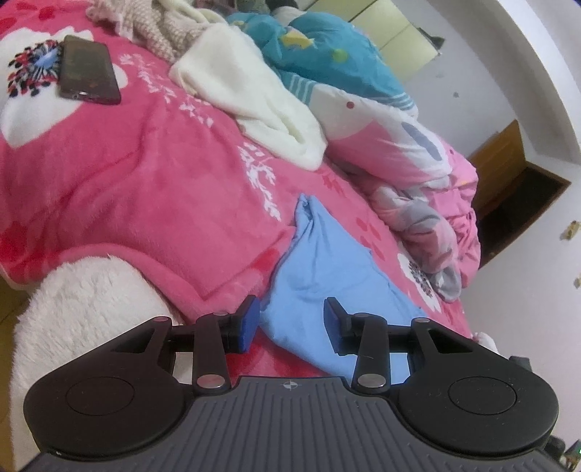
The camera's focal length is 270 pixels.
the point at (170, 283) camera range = 157 millimeters
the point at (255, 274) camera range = 215 millimeters
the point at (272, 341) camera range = 198 millimeters
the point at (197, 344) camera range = 76 millimeters
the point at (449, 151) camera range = 933 millimeters
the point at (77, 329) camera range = 95 millimeters
